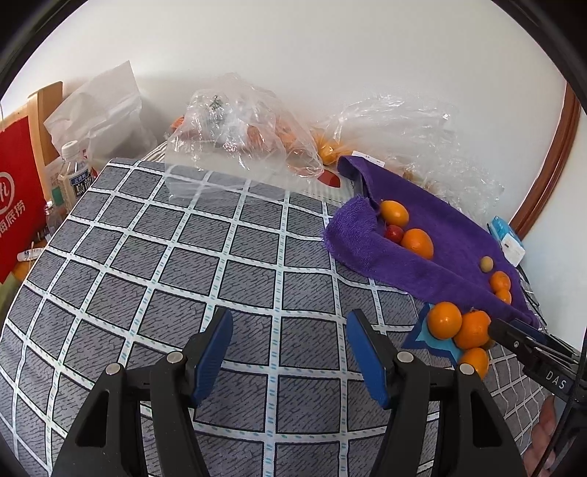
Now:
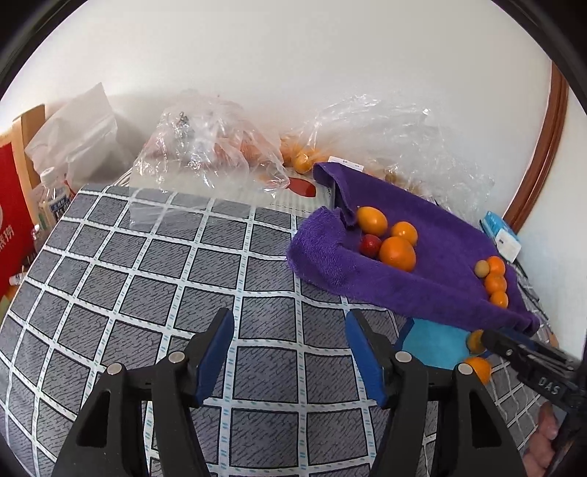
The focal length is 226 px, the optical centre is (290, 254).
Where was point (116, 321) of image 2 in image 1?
[156, 291]
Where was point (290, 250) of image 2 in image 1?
[327, 231]
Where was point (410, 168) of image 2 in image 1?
[426, 168]
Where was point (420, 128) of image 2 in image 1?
[437, 131]
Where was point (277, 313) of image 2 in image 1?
[317, 288]
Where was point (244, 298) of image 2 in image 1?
[285, 273]
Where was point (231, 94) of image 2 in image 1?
[259, 83]
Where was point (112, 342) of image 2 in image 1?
[151, 311]
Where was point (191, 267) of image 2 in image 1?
[232, 242]
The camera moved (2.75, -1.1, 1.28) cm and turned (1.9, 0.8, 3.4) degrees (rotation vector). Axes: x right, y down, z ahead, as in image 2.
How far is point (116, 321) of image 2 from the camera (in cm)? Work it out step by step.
Match in image 1: (156, 291)
Lens distortion: too large to triangulate
Depth ≈ 11.2 cm
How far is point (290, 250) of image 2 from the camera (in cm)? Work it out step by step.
Match in image 1: (327, 231)
Lens distortion: small
With the camera's turn undone = (327, 231) rotated by (-1.9, -0.8, -3.4) degrees = (322, 237)
Disparity in x = 322 - 290 = 32 px
Pixels from centre = 322 - 290 = 32 px
Depth = (focal length * move right - pixels from centre * move ahead) / disparity = (226 * 2.75 - 32 * 1.28) / 32 = (621.5 - 40.96) / 32 = 580.54 / 32 = 18.1 cm
